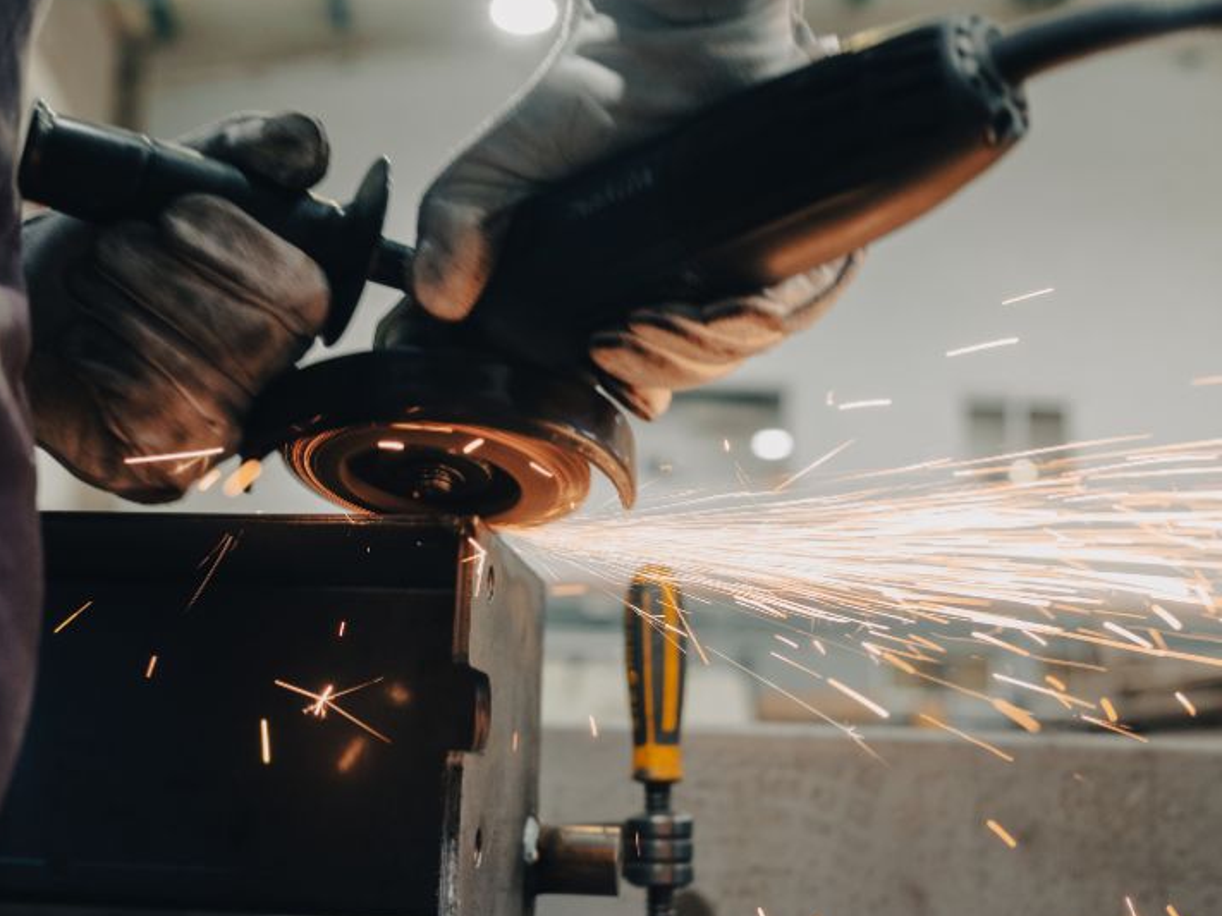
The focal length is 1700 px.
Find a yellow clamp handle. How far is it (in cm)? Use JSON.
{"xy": [655, 674], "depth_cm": 70.3}
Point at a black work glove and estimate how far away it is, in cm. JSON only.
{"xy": [172, 320], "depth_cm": 61.2}
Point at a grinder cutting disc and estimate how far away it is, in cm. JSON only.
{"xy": [446, 435], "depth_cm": 58.8}
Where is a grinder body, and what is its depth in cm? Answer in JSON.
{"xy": [576, 265], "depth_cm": 56.7}
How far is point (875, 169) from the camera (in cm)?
51.7
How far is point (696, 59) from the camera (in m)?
0.559
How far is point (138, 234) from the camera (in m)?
0.612
